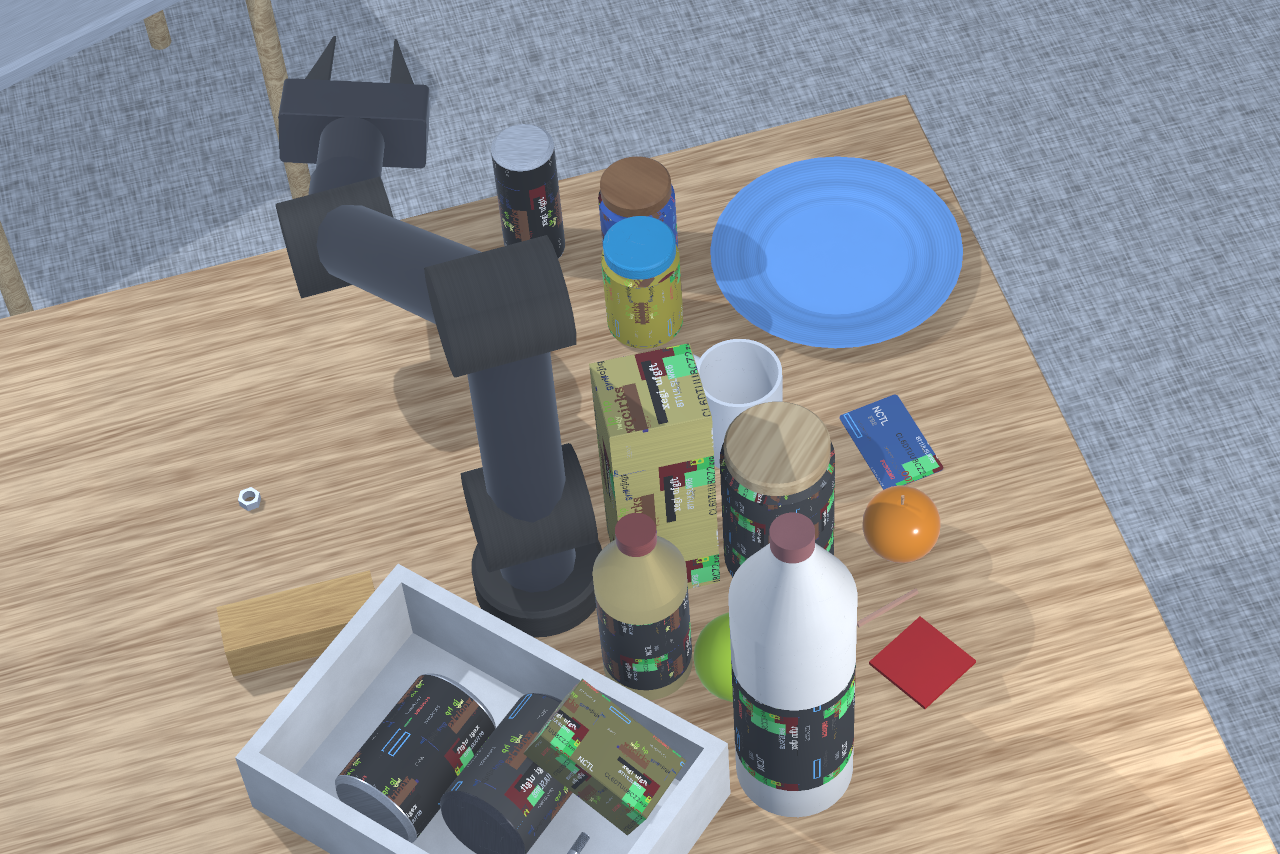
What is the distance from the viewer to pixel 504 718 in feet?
6.334

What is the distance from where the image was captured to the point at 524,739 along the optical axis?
1897 mm

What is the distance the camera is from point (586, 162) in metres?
3.300

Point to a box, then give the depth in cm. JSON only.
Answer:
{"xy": [659, 451], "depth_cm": 191.0}

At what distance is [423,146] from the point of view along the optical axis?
7.217 ft

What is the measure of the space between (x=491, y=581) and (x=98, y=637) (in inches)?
12.51

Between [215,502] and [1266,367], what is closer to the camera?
[215,502]

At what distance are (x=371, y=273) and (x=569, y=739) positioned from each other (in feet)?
1.236

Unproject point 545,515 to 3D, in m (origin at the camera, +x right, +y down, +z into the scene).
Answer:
(-0.071, 0.066, 1.950)

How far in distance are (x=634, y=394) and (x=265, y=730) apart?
14.47 inches

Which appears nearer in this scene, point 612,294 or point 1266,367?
point 612,294

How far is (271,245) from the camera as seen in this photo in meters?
3.244

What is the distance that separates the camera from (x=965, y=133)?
3296 millimetres

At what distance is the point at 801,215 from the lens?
2287 mm

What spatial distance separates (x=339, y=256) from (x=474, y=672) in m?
0.338

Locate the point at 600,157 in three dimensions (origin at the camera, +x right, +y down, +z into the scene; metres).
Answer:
(-0.050, -0.342, 3.304)

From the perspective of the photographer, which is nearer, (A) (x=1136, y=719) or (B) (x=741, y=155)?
(A) (x=1136, y=719)

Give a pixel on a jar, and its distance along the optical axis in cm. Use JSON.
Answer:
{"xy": [642, 282], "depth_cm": 213.9}

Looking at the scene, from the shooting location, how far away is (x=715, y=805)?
6.338 ft
